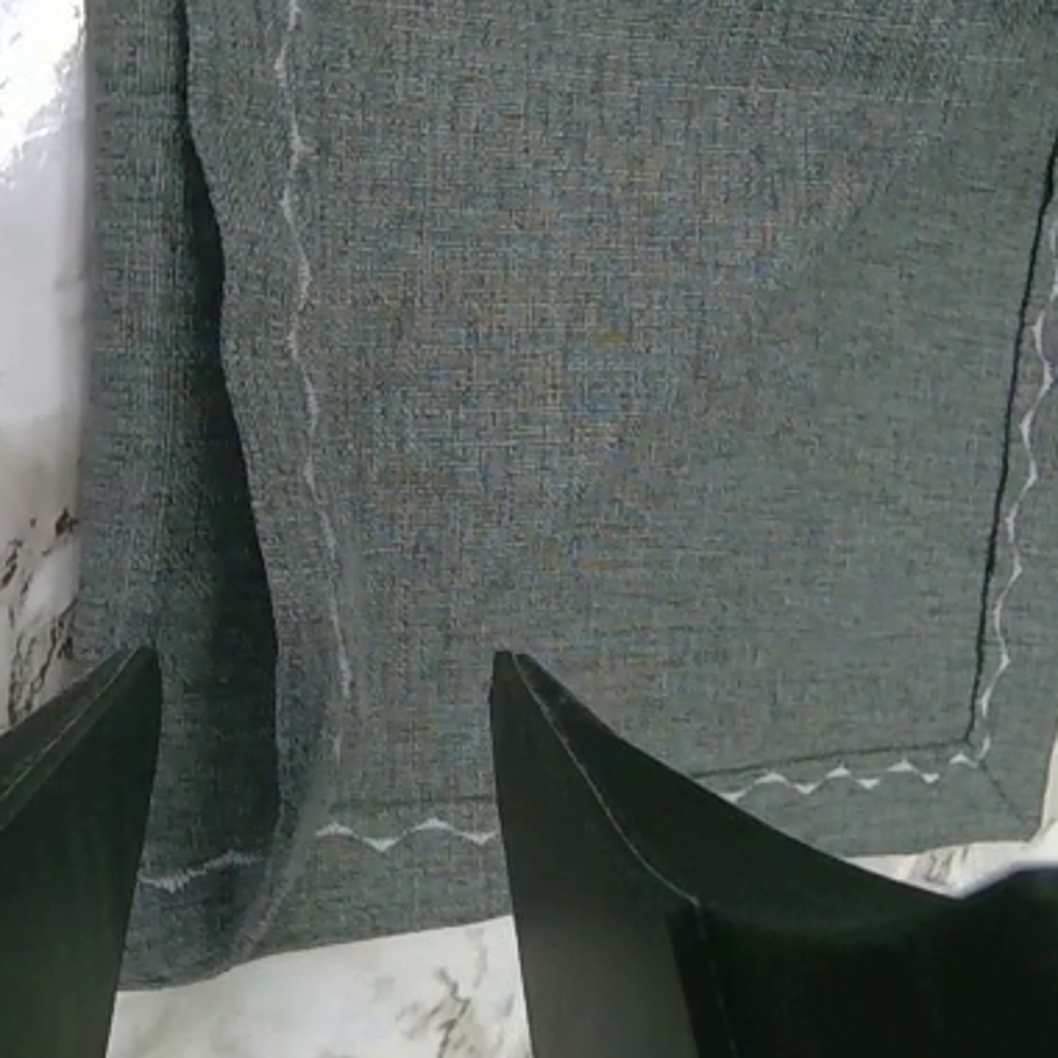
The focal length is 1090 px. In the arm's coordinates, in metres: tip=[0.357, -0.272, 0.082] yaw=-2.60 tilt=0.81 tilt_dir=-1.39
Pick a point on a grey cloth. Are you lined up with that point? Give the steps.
Grey cloth: at (636, 263)
Spot straight below the gripper: (226, 603)
Error right in the picture ≈ 0.085 m
Error up in the picture ≈ 0.064 m
Picture right, in the arm's axes = (cos(yaw), sin(yaw)) = (cos(-2.60), sin(-2.60)) = (-0.857, -0.516)
Picture up, in the arm's axes = (-sin(yaw), cos(yaw)) = (0.516, -0.857)
Move = error right × picture right + error up × picture up = 0.085 × (-0.857, -0.516) + 0.064 × (0.516, -0.857) = (-0.040, -0.099) m
Target = tip + move = (0.357, -0.272) + (-0.040, -0.099) = (0.317, -0.371) m
Distance to move = √((-0.040)² + (-0.099)²) = 0.107 m
Lined up (within 0.02 m)? 0.107 ≥ 0.02, so no
